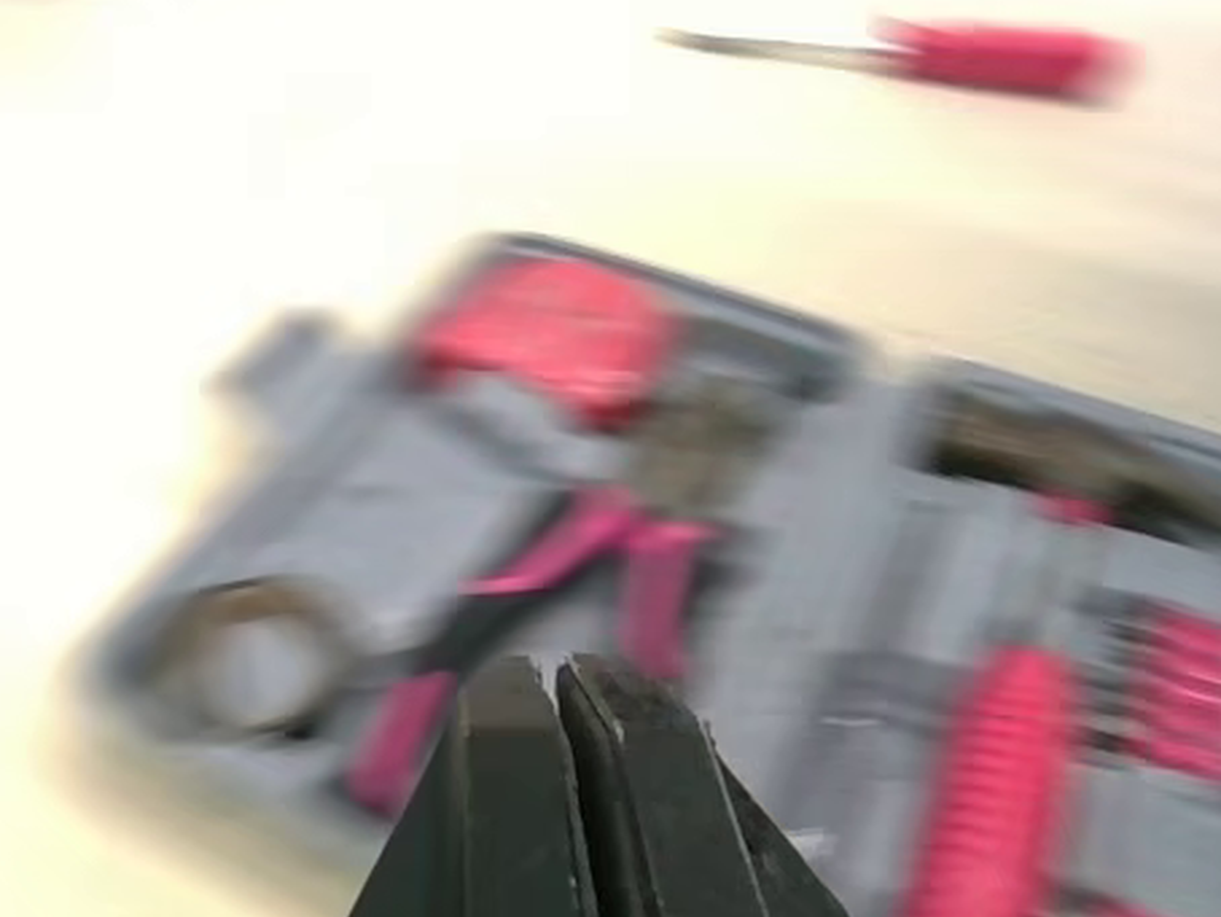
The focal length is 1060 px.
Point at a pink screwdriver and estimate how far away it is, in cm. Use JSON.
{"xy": [1009, 60], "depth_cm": 42.6}
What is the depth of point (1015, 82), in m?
0.430
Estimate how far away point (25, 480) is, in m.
0.278
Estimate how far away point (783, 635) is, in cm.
22.0
